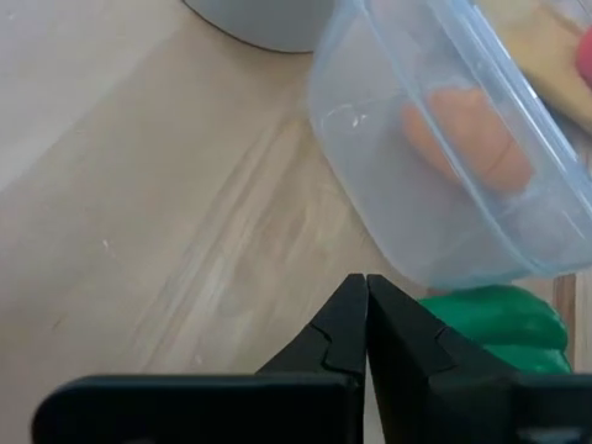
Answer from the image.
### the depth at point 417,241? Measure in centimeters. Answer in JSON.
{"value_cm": 14.9}

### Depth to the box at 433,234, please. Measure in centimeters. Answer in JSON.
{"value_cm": 14.3}

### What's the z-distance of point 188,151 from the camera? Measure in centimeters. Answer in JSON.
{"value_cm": 14.5}

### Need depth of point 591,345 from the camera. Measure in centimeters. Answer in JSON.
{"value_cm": 18.7}

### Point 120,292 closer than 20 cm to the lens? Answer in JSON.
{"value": true}

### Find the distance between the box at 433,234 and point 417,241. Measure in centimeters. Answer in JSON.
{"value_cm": 0.8}

